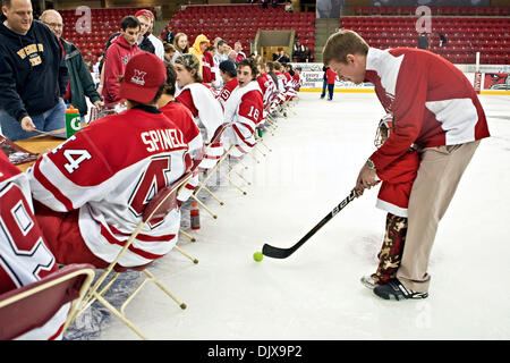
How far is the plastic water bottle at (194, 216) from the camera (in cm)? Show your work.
Opposite edges: (194, 202), (195, 230)
Physical span ~ 18.5 cm
Apparent span = sqrt((195 - 194)**2 + (230 - 202)**2) = 28 px
Focal length ~ 430 px
Distance from the camera = focal length * physical span / apparent span = 430 * 18.5 / 28 = 284.1 cm
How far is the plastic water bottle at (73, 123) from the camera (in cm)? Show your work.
Opposite edges: (70, 105), (71, 135)
Physical span ~ 16.4 cm
Apparent span = sqrt((71 - 70)**2 + (135 - 105)**2) = 30 px
Distance from the camera = focal length * physical span / apparent span = 430 * 16.4 / 30 = 235.1 cm
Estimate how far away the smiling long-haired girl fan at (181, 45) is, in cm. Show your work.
Opposite edges: (177, 33), (176, 59)
Physical span ~ 31.9 cm
Apparent span = sqrt((177 - 176)**2 + (59 - 33)**2) = 26 px
Distance from the camera = focal length * physical span / apparent span = 430 * 31.9 / 26 = 527.6 cm
